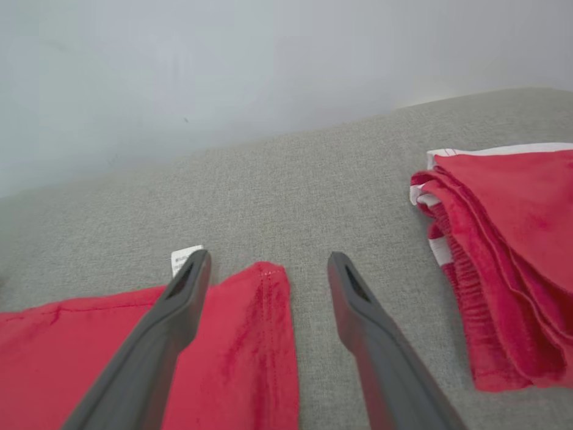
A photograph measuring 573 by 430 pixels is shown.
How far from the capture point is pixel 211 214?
0.255m

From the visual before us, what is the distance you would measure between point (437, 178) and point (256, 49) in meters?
0.385

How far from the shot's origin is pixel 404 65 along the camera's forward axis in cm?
50.3

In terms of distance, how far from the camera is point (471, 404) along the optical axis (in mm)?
149

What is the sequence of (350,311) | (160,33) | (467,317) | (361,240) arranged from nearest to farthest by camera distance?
1. (350,311)
2. (467,317)
3. (361,240)
4. (160,33)

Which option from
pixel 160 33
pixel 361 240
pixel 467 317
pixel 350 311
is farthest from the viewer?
pixel 160 33

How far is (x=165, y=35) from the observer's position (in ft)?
1.436

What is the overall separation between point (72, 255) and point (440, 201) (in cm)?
29.8

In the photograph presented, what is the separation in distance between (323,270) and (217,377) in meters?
0.090

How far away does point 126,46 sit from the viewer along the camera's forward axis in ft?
1.457

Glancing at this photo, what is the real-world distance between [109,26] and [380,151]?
430 millimetres

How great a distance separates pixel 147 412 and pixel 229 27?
19.50 inches

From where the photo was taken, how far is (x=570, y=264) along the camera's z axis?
0.449 ft

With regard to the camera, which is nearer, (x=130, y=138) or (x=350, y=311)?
(x=350, y=311)

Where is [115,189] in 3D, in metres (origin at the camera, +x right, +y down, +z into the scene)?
(-0.187, -0.028, 0.320)

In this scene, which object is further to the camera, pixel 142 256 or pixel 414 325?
pixel 142 256

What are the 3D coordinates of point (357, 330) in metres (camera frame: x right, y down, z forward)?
(0.019, 0.031, 0.081)

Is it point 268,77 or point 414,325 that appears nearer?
point 414,325

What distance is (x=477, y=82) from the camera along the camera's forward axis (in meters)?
0.534

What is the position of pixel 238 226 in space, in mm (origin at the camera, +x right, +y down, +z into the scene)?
(-39, 10, 241)

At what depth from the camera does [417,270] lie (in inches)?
7.61

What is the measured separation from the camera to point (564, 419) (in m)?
0.140

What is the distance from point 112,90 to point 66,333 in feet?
1.447
